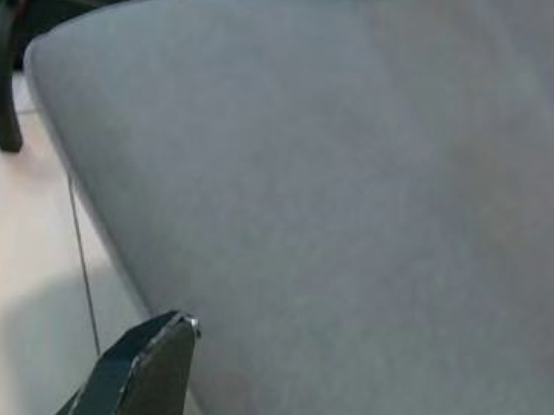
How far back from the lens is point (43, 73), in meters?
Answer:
0.441 m
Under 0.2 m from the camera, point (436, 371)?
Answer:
no
